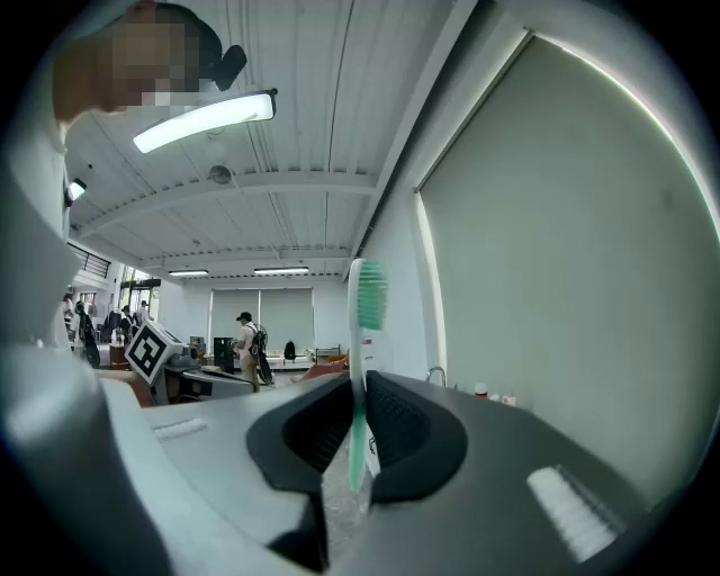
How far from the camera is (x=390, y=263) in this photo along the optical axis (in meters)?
1.920

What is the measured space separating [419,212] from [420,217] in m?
0.066

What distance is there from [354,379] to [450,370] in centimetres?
136.9

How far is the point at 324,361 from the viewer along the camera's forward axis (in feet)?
16.355

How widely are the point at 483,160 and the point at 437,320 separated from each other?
1.176 meters

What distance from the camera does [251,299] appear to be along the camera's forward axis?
4.970 metres

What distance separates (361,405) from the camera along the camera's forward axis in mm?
99

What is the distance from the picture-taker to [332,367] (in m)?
2.216

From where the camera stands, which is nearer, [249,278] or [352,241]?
[352,241]

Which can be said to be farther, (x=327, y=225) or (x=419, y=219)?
(x=327, y=225)

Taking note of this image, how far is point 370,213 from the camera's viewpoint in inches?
85.96

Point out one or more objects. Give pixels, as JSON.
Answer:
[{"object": "toothbrush", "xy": [357, 362]}]

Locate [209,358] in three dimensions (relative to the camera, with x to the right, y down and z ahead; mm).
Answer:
(-4599, 2157, 3991)

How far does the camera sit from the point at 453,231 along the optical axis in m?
1.123

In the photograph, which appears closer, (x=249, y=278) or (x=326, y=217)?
(x=326, y=217)

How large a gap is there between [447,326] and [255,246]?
376.8cm

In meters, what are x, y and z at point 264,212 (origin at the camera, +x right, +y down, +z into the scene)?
(-1.402, -1.125, 2.205)

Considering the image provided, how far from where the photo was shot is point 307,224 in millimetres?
2672
